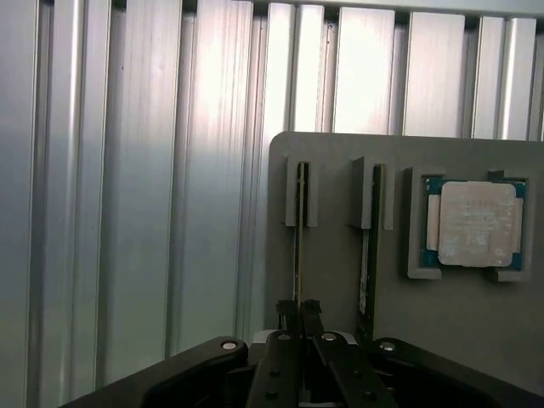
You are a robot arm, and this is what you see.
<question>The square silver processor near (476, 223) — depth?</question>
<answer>About 168 mm.</answer>
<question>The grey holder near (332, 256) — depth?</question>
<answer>About 181 mm.</answer>
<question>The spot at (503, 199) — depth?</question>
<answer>About 168 mm.</answer>
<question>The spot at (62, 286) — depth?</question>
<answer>About 190 mm.</answer>
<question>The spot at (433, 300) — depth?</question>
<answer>About 182 mm.</answer>
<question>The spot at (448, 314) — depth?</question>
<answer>About 182 mm.</answer>
